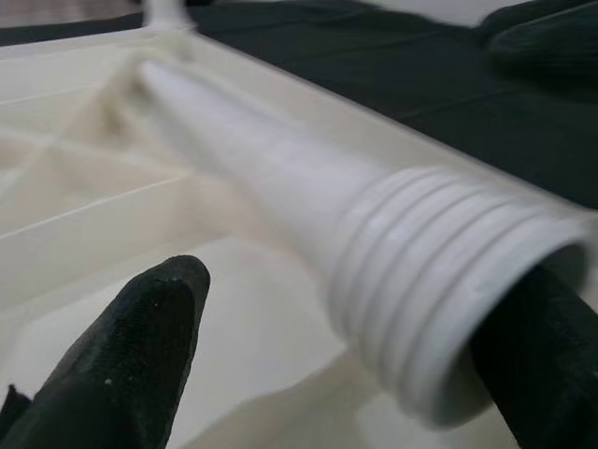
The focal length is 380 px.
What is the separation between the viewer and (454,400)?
72 mm

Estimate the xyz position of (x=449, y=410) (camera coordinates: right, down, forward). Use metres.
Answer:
(0.028, 0.036, 0.072)

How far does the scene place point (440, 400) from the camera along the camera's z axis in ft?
0.231

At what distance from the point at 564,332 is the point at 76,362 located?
77 millimetres

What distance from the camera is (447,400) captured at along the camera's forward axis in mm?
71

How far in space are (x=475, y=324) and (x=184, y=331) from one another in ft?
0.192

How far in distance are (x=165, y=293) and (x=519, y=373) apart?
6.6cm

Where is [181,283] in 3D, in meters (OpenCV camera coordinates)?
(-0.026, 0.013, 0.082)

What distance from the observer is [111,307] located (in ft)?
0.229

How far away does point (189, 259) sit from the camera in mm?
96

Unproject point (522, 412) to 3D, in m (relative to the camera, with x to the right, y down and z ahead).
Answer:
(0.038, 0.033, 0.065)

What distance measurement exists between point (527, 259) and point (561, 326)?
1.2 cm

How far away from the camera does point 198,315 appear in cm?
9.2

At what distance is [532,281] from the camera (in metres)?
0.066

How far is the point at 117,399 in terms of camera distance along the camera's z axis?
0.057m

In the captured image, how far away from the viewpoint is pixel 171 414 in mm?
73

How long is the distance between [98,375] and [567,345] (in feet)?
0.236
